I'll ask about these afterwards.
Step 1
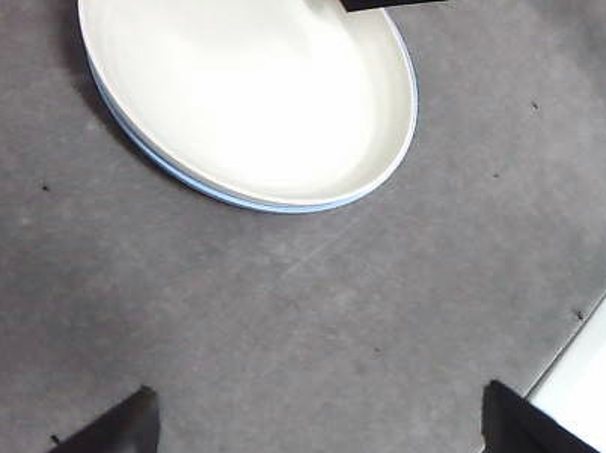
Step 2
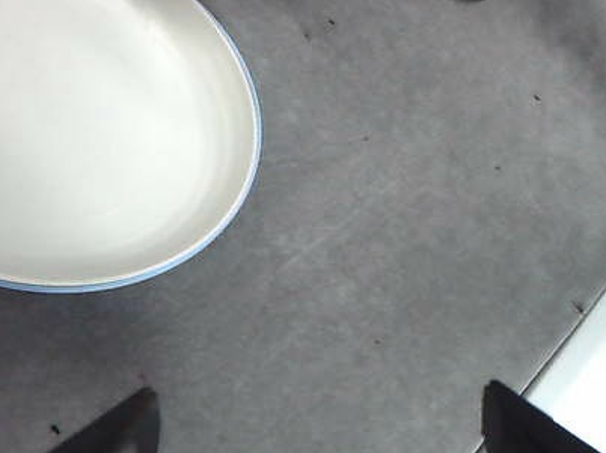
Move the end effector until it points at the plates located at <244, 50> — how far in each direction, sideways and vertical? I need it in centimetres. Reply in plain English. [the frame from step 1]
Depth aside, aligning with the plates located at <244, 50> needs a move of 4.9cm to the left and 3.3cm up.
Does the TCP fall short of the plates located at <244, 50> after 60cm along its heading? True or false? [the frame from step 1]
False.
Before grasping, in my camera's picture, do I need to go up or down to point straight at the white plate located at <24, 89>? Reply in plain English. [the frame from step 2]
In my own camera frame, to point at the white plate located at <24, 89> I have to go up.
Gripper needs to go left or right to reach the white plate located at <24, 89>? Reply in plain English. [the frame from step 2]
The lateral correction needed for the white plate located at <24, 89> is to the left.
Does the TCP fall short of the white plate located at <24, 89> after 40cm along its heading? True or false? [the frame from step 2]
False.
